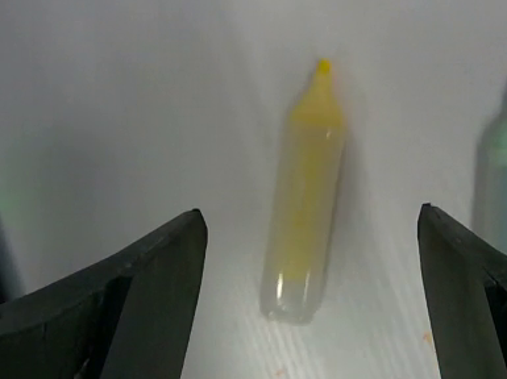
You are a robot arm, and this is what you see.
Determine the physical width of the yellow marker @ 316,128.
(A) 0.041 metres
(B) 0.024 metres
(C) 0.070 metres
(B)
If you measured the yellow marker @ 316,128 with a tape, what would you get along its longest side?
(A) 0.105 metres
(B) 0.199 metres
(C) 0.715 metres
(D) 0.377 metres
(A)
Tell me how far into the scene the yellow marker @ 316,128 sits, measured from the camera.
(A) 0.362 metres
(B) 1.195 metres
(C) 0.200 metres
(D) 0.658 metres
(C)
